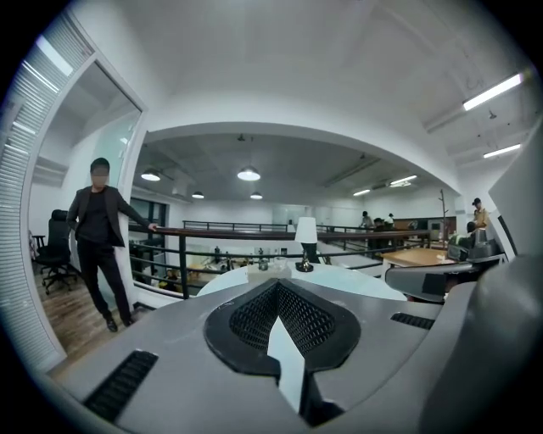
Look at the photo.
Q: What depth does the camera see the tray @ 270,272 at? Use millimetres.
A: I'd say 647 mm.
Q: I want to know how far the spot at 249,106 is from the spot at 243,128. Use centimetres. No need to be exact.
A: That's roughly 28 cm.
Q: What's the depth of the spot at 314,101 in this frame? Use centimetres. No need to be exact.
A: Maybe 128 cm.
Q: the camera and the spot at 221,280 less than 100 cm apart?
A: yes
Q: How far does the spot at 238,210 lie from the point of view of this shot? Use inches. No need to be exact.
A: The camera is 238 in from the spot at 238,210.
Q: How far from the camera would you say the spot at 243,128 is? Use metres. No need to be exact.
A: The camera is 1.24 m from the spot at 243,128.
